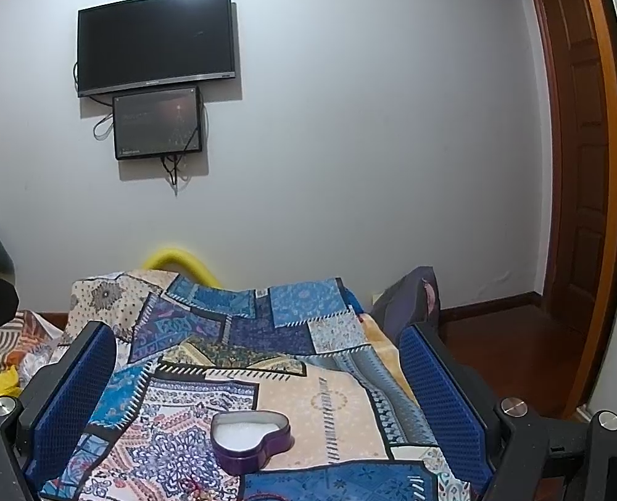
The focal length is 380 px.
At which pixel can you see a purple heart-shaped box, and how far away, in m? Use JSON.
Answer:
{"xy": [249, 439], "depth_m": 0.415}

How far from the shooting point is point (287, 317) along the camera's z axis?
0.973 meters

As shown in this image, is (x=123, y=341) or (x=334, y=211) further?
(x=334, y=211)

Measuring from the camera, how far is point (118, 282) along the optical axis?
880 millimetres

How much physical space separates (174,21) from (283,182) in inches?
34.46

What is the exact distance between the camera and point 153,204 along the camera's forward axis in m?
1.602

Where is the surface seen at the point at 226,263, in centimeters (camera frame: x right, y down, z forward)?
(-37.5, 6.2, 171.8)

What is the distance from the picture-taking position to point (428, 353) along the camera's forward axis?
0.116m

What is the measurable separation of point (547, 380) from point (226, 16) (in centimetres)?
212.5

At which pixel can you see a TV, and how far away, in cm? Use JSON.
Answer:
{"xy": [155, 41], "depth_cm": 136.2}

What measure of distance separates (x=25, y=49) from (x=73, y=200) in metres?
0.847

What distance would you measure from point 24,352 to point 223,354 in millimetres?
773

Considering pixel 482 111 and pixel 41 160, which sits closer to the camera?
pixel 41 160

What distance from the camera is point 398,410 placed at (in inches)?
19.93

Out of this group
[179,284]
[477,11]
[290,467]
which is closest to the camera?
[290,467]

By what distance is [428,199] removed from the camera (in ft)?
5.925

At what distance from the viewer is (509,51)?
1.701 meters

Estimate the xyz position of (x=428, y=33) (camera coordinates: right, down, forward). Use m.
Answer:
(0.635, -1.055, 1.612)

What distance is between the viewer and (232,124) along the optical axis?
1.577 meters
